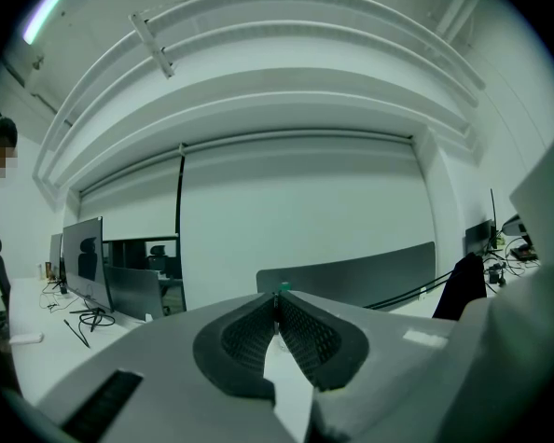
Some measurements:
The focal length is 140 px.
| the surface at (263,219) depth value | 73.6 cm |
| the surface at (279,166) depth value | 77.9 cm |
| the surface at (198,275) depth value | 69.9 cm |
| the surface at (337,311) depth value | 7.2 cm |
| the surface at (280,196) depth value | 75.2 cm |
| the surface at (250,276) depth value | 69.4 cm |
